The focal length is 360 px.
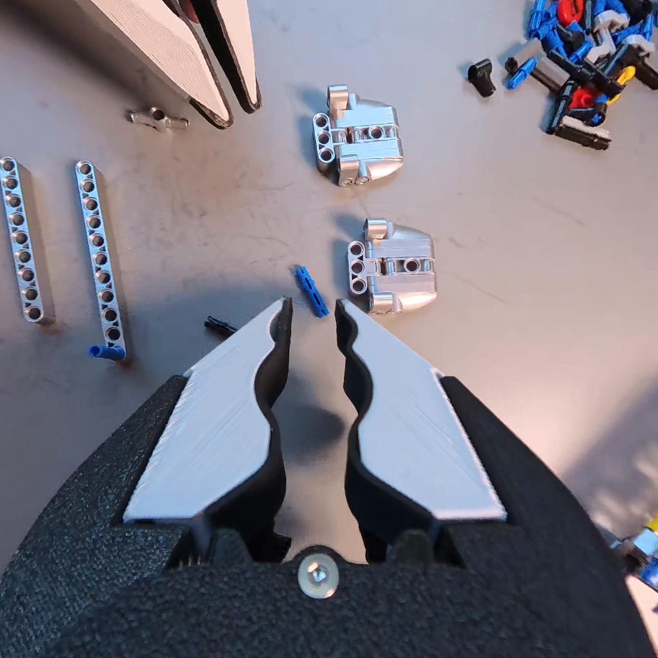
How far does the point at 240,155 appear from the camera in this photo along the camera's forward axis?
169 mm

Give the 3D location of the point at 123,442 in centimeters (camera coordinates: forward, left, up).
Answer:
(7.4, 4.4, -2.4)

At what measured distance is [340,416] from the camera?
0.156 m

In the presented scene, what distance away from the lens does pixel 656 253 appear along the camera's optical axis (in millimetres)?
180

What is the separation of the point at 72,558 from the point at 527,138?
8.92 inches

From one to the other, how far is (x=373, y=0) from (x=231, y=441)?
21.9 centimetres

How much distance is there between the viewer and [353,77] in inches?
7.06

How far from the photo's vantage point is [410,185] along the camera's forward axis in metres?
0.174

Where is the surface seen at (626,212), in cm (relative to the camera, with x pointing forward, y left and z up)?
(18.2, -14.3, 5.5)

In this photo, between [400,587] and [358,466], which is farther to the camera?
[358,466]

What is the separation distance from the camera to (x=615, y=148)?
0.610 ft

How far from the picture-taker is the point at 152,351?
0.502ft

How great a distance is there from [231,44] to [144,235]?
0.264ft

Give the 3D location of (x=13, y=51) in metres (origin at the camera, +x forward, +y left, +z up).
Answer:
(0.166, 0.143, 0.124)

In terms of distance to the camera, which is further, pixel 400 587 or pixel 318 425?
pixel 318 425

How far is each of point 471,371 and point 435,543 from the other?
0.113 metres

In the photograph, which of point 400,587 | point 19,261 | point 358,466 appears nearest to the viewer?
point 400,587

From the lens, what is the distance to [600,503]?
0.161 m

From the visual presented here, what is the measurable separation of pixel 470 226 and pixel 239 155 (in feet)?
0.367

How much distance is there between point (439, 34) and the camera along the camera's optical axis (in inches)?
7.34

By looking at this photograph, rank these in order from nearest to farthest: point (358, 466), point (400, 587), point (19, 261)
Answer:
point (400, 587)
point (358, 466)
point (19, 261)
